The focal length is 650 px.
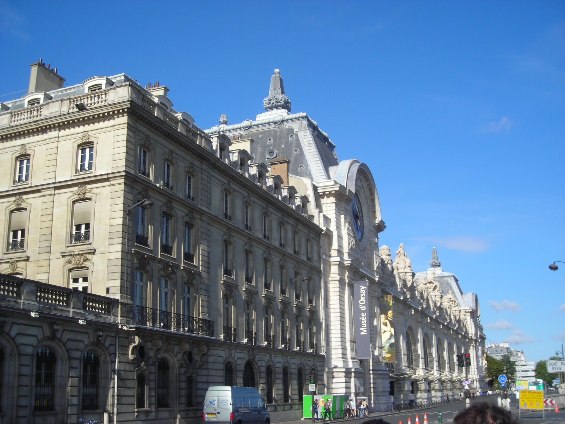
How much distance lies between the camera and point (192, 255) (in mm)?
34812

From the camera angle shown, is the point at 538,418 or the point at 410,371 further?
the point at 410,371

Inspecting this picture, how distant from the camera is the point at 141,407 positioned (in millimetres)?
28797

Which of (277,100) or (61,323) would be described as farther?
(277,100)

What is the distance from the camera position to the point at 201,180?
3675 centimetres

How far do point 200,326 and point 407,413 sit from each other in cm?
2912

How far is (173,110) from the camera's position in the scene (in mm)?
37062

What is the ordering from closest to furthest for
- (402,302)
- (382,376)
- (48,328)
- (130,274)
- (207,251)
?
(48,328) → (130,274) → (207,251) → (382,376) → (402,302)

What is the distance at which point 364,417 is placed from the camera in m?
48.4

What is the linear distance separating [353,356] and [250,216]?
19099 mm

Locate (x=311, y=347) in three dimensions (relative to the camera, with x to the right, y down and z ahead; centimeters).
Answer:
(224, 1036, 4950)

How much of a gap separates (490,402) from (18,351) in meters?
21.3

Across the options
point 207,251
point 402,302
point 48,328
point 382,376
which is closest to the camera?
point 48,328

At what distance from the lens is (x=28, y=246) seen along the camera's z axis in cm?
3094

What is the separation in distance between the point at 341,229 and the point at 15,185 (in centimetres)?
3196

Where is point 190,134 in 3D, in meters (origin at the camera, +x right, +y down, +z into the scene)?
(-5.07, -4.26, 35.84)

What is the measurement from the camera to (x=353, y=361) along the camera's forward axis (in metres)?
54.7

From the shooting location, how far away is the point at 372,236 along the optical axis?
68625mm

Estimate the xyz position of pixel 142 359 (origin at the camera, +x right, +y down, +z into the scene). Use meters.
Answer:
(-6.23, 6.56, 28.92)

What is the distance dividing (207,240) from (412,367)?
49788 mm

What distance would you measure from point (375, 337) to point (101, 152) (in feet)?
126

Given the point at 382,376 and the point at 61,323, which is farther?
the point at 382,376

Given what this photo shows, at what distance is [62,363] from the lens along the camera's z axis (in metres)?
24.8
